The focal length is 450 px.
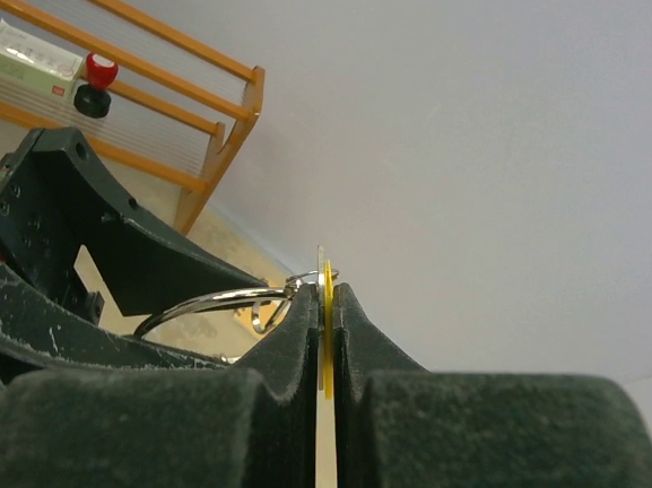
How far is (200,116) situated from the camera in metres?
0.677

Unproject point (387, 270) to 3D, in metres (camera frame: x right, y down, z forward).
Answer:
(0.105, 0.046, 0.766)

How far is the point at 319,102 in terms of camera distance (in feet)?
2.142

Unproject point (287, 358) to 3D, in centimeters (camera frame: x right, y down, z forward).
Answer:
(-0.7, 2.2, 8.4)

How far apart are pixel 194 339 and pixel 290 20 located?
0.468 metres

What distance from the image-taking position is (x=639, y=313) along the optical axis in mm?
639

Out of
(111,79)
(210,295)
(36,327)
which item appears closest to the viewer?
(36,327)

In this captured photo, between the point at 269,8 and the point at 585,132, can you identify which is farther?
the point at 269,8

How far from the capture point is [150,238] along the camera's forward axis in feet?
0.650

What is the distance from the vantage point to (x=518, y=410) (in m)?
0.032

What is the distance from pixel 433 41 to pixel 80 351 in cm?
55.0

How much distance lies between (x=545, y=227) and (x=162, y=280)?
0.567m

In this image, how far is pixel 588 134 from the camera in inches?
21.41

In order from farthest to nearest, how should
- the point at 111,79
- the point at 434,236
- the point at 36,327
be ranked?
1. the point at 434,236
2. the point at 111,79
3. the point at 36,327

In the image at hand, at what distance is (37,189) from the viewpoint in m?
0.170

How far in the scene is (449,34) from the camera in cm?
54.5

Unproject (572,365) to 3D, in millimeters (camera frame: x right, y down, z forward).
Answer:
(410, 202, 728)

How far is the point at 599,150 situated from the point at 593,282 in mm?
203

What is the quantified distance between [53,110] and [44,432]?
2.051ft

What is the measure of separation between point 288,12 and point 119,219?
513 mm

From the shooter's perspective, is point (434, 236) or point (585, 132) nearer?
point (585, 132)

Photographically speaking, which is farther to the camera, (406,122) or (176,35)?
(406,122)

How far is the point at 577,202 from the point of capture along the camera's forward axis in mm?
590
